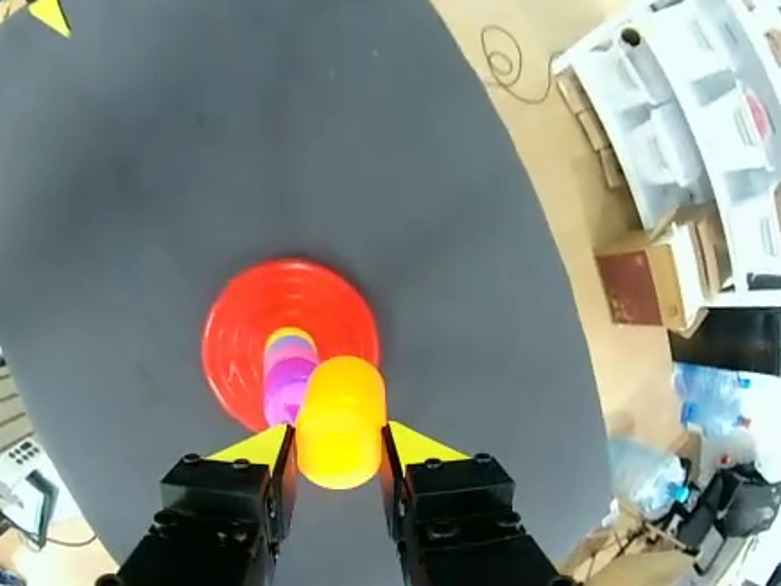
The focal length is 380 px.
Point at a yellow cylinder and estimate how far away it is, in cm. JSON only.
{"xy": [343, 418], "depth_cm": 12.0}
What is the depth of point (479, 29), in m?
1.18
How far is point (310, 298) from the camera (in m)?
0.35
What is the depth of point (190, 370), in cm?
35.3
